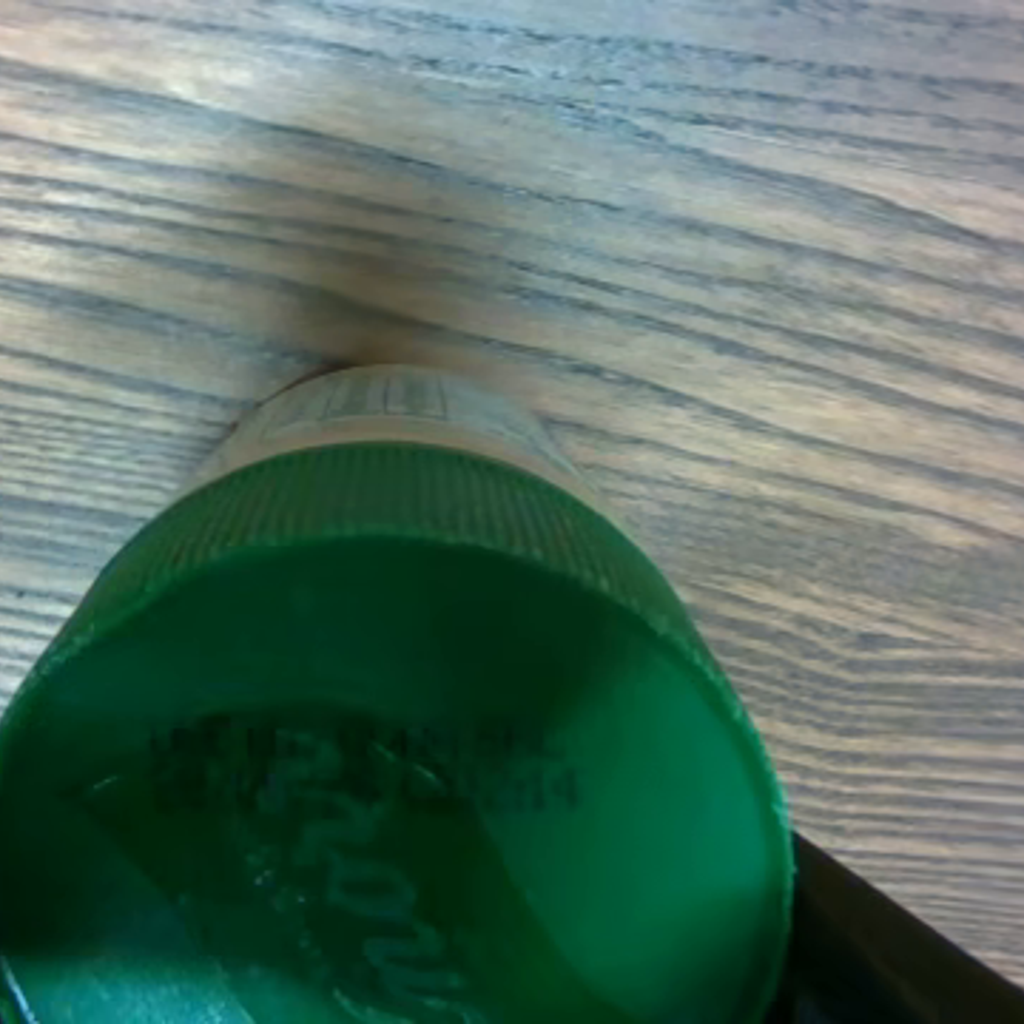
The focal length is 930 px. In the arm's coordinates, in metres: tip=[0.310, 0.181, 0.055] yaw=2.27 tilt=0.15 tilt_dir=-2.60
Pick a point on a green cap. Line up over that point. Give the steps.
Green cap: pixel (376, 795)
Where the gripper would land: (403, 846)
Offset right in the picture ≈ -0.002 m
Offset up in the picture ≈ 0.020 m
Picture right, in the arm's axes = (cos(yaw), sin(yaw)) = (cos(2.27), sin(2.27)) = (-0.644, 0.765)
Picture up, in the arm's axes = (-sin(yaw), cos(yaw)) = (-0.765, -0.644)
Move = offset right × picture right + offset up × picture up = -0.002 × (-0.644, 0.765) + 0.020 × (-0.765, -0.644) = (-0.014, -0.014) m
Target = tip + move = (0.310, 0.181) + (-0.014, -0.014) = (0.296, 0.167) m
Distance to move = √((-0.014)² + (-0.014)²) = 0.01980 m
Lined up already (within 0.02 m)? 0.01980 < 0.02, so yes
